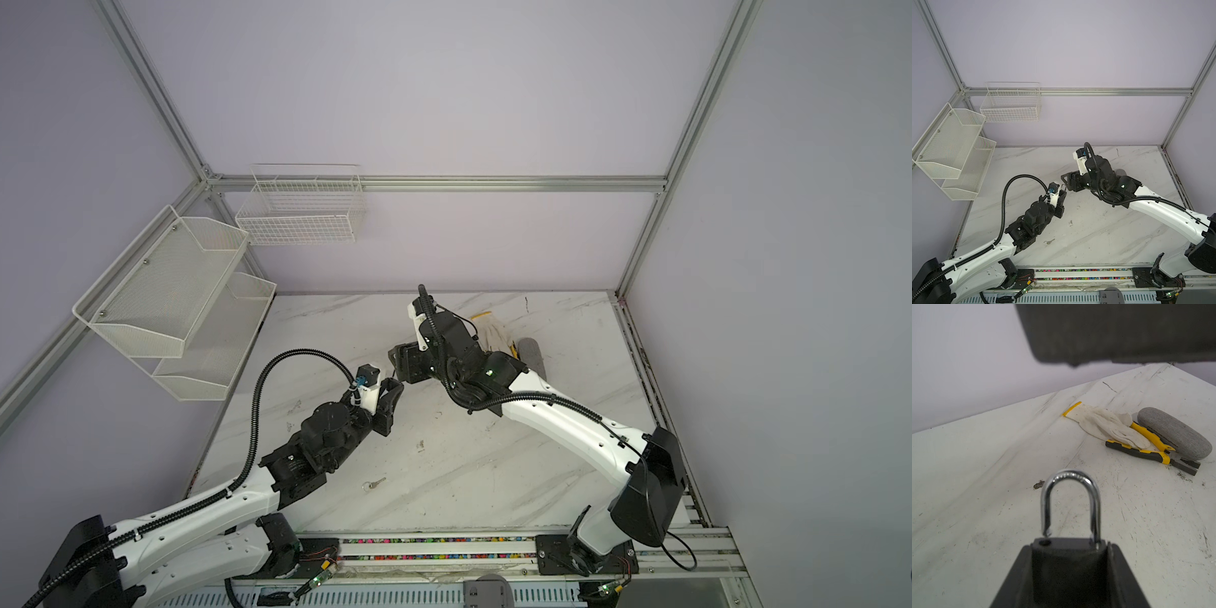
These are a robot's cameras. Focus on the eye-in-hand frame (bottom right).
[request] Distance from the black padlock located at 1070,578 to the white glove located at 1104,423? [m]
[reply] Roughly 0.407 m in a straight line.
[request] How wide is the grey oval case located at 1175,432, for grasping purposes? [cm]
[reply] I'd say 5.5 cm.
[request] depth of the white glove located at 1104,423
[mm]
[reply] Depth: 477 mm.
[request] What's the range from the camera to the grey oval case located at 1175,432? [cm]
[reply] It's 42.0 cm away.
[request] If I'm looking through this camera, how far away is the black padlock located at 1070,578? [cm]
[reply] The depth is 8.5 cm.
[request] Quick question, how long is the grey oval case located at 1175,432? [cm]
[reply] I'd say 15.7 cm.
